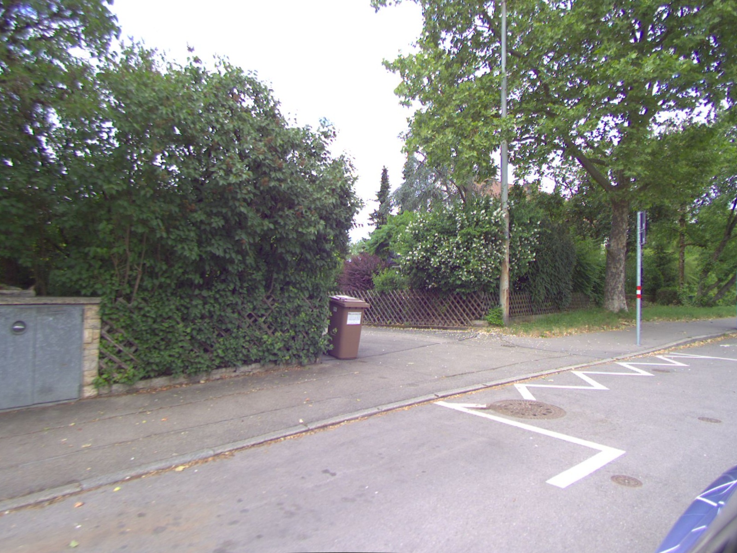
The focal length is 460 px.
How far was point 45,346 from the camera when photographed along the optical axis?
480cm

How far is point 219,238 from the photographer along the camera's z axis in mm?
5872

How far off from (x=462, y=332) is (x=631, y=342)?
3746mm

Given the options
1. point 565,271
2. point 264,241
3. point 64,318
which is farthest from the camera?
point 565,271

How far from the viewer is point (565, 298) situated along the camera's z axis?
664 inches

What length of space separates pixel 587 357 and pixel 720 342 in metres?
4.82

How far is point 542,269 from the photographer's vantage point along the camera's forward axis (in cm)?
1488

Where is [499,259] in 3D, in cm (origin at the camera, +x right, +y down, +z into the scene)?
(343, -44, 1228)

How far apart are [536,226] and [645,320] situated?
15.2 ft

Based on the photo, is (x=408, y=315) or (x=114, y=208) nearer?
(x=114, y=208)

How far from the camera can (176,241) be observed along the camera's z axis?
5.42 m

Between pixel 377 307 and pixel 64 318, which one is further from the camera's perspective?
pixel 377 307

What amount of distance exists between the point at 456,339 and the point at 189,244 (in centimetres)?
695

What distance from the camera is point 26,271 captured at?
571 centimetres

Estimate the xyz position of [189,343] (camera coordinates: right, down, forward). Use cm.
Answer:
(-231, 82, 578)

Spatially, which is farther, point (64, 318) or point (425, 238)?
point (425, 238)

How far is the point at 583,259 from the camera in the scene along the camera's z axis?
62.5 ft

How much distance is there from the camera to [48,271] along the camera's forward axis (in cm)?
539

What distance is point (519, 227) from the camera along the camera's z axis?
12.4m

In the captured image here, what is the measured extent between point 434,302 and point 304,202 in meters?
7.86

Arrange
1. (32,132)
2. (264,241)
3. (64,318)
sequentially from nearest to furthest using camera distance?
(64,318)
(32,132)
(264,241)

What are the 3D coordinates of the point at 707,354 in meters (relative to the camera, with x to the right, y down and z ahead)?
(6.74, 1.49, 9.50)

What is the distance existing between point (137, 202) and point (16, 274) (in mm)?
2596
